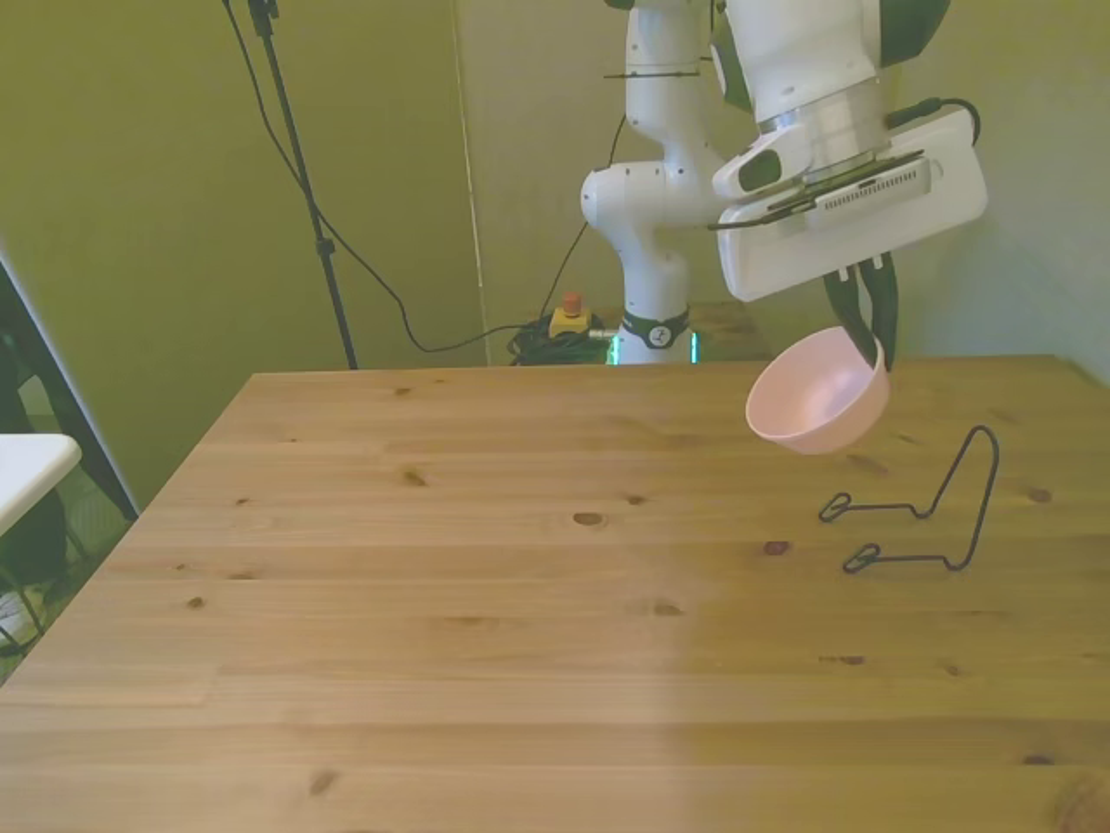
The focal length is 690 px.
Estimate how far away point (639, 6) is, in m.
0.877
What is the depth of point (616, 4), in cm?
87.2
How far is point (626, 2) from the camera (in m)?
0.865
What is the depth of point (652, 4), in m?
0.872
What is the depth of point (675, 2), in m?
0.869
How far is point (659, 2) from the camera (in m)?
0.867
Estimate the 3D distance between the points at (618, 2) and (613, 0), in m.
0.007
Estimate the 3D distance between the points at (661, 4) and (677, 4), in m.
0.020
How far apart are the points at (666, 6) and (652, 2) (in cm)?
2.1
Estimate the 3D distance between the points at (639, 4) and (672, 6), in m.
0.043
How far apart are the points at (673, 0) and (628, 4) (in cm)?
5.7
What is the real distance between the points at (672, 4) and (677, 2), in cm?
0.7
